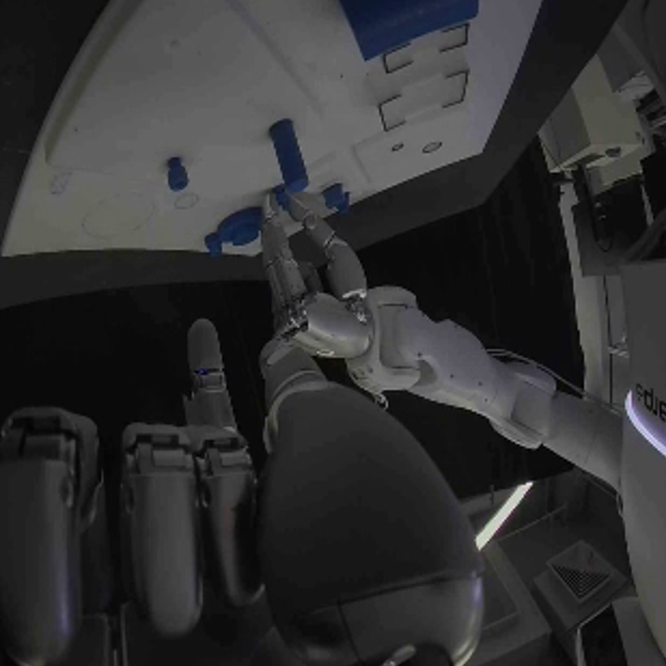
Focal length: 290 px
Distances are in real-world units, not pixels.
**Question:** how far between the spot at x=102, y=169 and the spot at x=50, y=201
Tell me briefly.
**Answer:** About 5.5 centimeters, straight-line.

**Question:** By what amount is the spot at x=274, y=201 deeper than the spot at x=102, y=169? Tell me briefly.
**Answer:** The spot at x=274, y=201 is 17.7 centimeters farther back.

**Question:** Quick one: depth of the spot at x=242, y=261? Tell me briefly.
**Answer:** Approximately 51.3 centimeters.

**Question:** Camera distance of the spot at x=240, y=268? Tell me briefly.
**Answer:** 55.0 centimeters.

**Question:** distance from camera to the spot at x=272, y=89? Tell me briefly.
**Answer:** Roughly 14.7 centimeters.

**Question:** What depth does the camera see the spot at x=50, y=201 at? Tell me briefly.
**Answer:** The camera is 12.8 centimeters from the spot at x=50, y=201.

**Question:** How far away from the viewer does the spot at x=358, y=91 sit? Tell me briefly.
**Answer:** I'd estimate 19.6 centimeters.

